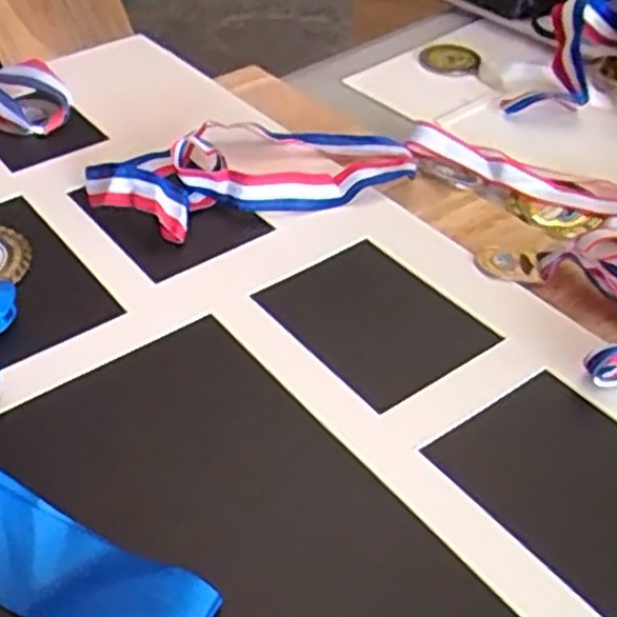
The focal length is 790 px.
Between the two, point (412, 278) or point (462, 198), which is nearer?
point (412, 278)

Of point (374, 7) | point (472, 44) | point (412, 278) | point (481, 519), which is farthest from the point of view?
point (374, 7)

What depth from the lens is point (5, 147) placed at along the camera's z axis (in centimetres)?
55.8

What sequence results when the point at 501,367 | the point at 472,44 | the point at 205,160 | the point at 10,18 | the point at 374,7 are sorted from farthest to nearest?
the point at 10,18, the point at 374,7, the point at 472,44, the point at 205,160, the point at 501,367

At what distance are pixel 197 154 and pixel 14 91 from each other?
16.1 centimetres

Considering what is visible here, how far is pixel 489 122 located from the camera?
0.643 metres

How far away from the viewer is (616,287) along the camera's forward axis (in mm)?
462

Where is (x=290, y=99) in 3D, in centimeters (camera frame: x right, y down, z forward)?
(-1.6, -16.0, 62.1)

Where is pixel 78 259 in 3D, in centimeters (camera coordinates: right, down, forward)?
(-13.9, -2.9, 46.4)

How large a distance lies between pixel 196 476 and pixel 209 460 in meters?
0.012

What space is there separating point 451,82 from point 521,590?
0.451 metres

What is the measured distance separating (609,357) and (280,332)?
6.31 inches

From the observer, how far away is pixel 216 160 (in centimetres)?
52.7

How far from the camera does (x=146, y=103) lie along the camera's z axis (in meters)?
0.580

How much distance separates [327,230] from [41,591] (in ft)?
0.927

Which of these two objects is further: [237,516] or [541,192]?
[541,192]

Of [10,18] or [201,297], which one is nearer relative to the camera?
[201,297]

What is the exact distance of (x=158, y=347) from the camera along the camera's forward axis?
18.11 inches

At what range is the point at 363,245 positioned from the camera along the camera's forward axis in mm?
491

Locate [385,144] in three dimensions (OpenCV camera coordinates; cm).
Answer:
(5.0, -11.1, 55.9)

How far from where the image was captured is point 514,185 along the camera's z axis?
561mm

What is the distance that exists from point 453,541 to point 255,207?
0.247m

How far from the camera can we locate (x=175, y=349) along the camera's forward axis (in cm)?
45.7
